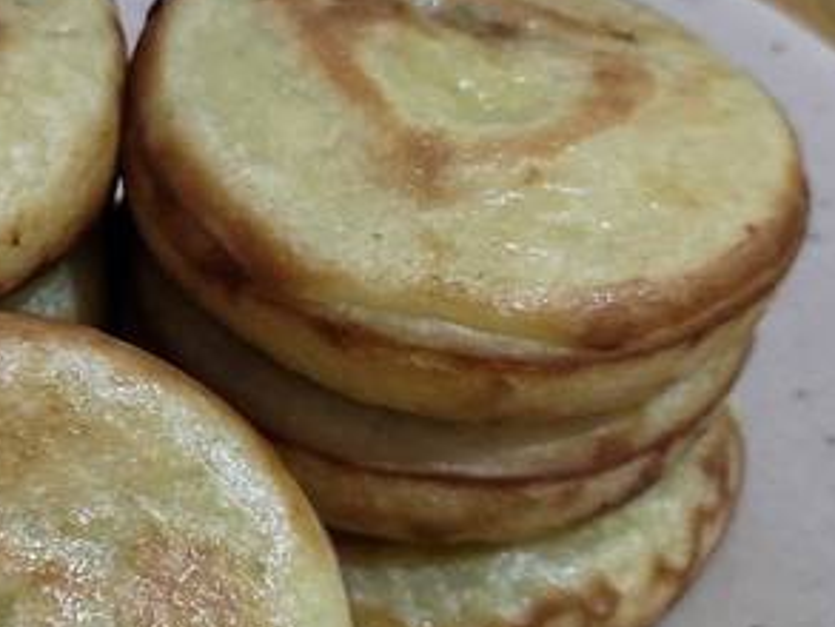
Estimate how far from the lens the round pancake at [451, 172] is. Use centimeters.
Roughly 28.4 cm from the viewpoint.

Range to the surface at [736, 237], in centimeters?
28.3 cm or so.

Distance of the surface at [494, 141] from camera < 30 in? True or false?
true

